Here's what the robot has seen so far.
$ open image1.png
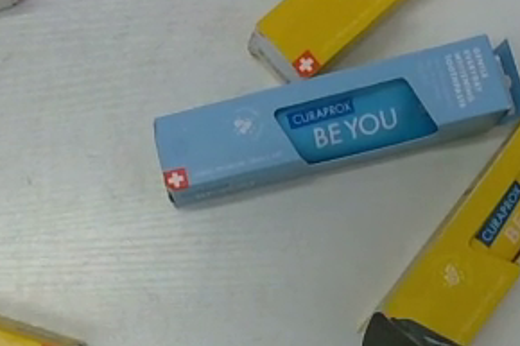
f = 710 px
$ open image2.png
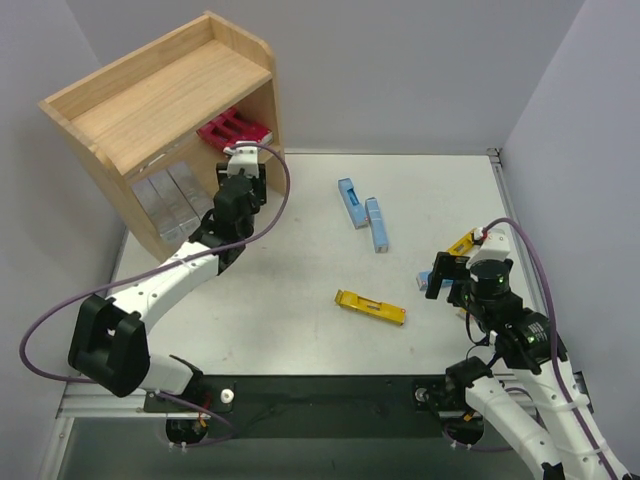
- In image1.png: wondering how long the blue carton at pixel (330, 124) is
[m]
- In real life, the blue carton at pixel (330, 124) is about 0.17 metres long.
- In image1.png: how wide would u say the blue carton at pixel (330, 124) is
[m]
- The real-world width of the blue carton at pixel (330, 124) is close to 0.04 metres.
